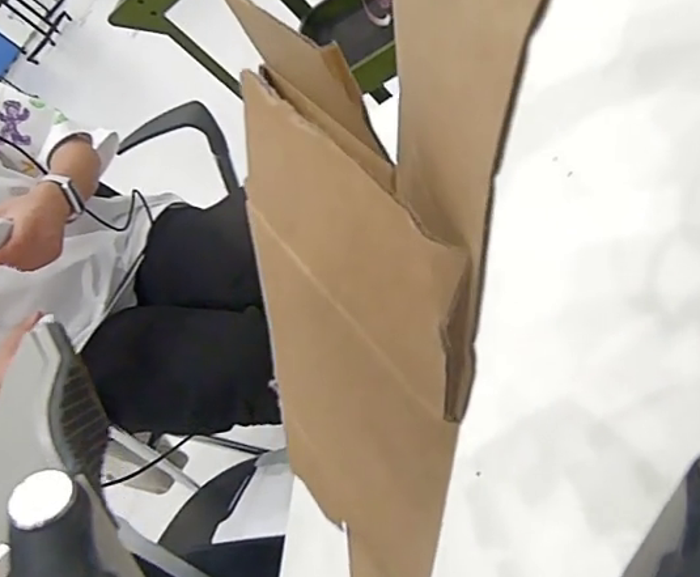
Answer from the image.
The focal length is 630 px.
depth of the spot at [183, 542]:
94 centimetres
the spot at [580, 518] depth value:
32 centimetres
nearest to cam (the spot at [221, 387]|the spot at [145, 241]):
The spot at [221, 387]
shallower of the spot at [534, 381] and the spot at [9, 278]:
The spot at [534, 381]
